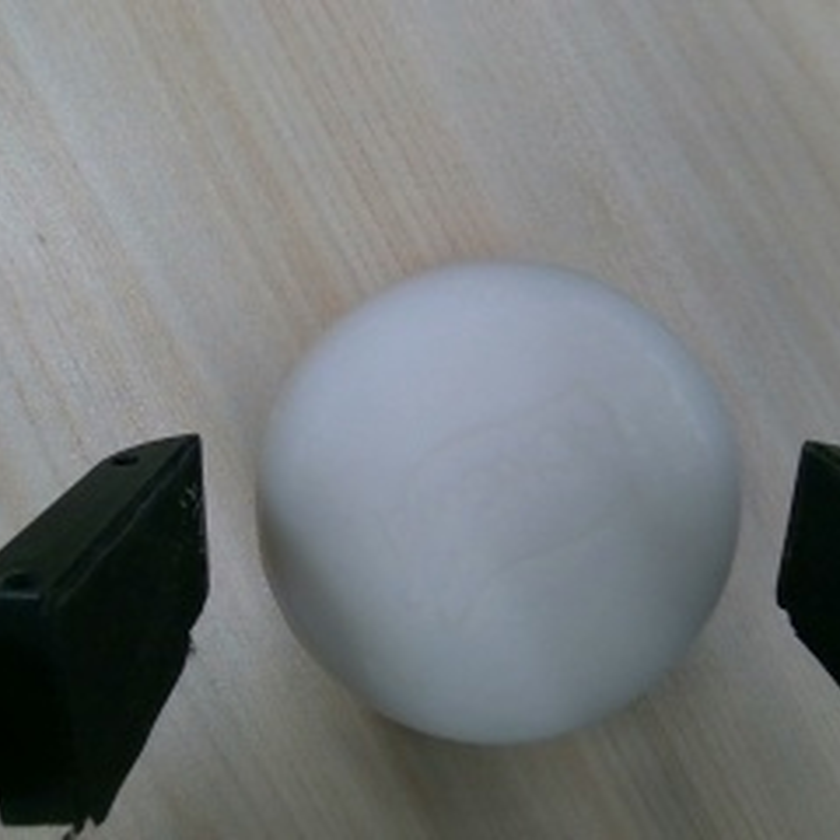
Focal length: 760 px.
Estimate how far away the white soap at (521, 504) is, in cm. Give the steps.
Physical size: about 6.3 cm
Opposite edges: (260, 504), (740, 504)
Apparent size = 740 - 260 = 480 px
Depth = focal length * physical size / apparent size = 760 * 6.3 / 480 = 10.0 cm
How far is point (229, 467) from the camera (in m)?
0.131
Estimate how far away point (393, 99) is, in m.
0.128
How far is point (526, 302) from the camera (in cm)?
9.7
